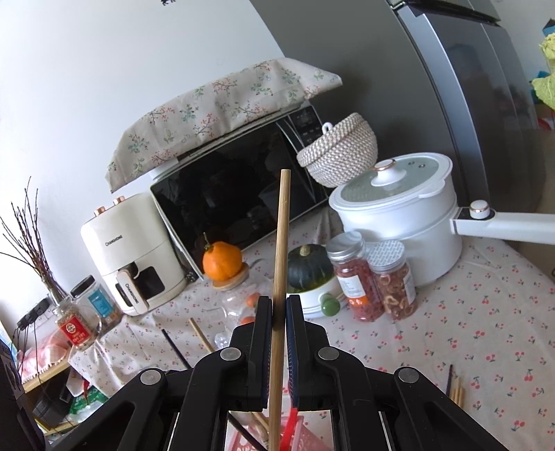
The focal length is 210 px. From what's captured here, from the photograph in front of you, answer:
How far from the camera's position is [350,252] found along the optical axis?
352 mm

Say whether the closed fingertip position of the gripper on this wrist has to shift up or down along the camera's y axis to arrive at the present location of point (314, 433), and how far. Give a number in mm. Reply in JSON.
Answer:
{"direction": "down", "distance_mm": 221}

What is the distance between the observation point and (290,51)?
794 millimetres

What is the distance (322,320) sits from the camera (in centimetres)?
45.1

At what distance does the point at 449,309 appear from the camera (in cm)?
32.0

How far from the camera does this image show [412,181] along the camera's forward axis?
0.356 meters

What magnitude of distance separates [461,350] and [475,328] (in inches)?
1.64

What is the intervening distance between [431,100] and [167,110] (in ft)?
1.967

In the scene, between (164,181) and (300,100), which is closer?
(164,181)

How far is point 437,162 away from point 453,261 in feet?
0.569

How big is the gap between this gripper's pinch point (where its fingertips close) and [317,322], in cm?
35.4

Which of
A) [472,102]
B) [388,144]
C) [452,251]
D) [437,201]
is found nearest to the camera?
[437,201]

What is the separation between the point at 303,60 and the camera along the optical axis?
76.7cm

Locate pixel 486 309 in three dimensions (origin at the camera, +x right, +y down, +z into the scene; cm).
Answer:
(30.6, 11.3, 27.5)

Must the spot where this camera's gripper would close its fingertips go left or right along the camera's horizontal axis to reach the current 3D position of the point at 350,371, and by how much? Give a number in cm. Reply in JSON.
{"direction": "right", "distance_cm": 2.0}

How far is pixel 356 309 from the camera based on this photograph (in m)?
0.393

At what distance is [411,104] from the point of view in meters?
0.519

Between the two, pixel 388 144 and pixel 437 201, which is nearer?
pixel 437 201

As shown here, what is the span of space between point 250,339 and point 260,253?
56.9cm

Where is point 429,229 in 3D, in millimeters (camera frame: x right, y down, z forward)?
(225, -6, 337)

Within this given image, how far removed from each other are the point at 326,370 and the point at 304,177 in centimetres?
60.3

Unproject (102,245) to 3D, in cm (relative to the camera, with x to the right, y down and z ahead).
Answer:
(-44.5, 3.0, 54.0)

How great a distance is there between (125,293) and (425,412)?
631 mm

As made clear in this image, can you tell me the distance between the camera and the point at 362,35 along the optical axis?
0.493 metres

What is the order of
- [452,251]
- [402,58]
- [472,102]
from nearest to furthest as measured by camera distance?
[452,251]
[472,102]
[402,58]

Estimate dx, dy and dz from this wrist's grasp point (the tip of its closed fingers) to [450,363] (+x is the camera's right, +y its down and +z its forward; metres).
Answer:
(0.222, 0.132, 0.118)

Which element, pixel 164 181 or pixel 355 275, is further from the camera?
pixel 164 181
